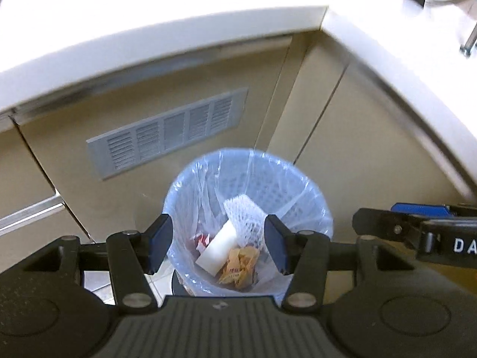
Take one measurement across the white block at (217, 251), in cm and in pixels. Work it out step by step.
Actual size ≈ 9.7 cm
Opposite edges: (204, 270), (235, 229)
Size in pixels = √((235 - 204)² + (270 - 229)²) = 51 px
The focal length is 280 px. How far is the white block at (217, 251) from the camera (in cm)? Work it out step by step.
Depth = focal length · actual size / size in pixels = 280 · 9.7 / 51 = 53.3 cm
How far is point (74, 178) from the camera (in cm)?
32.6
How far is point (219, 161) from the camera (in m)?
0.440
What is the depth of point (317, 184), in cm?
48.8
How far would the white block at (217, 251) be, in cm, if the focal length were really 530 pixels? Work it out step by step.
Depth = focal length · actual size / size in pixels = 530 · 9.7 / 51 = 100.8 cm
